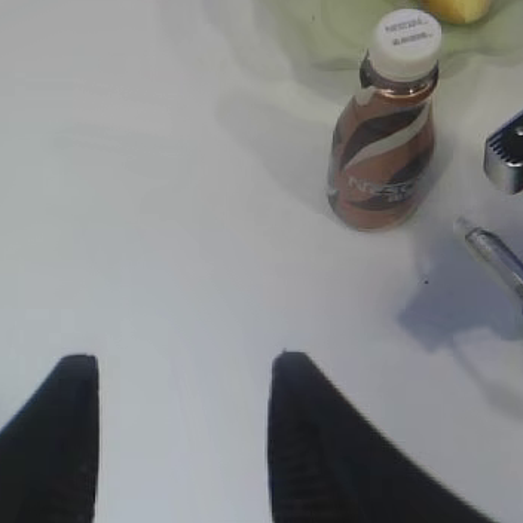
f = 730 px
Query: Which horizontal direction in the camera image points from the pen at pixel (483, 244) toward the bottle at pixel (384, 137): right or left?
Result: left
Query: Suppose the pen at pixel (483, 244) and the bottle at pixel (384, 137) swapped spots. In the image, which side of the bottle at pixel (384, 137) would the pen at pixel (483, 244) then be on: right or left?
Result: left
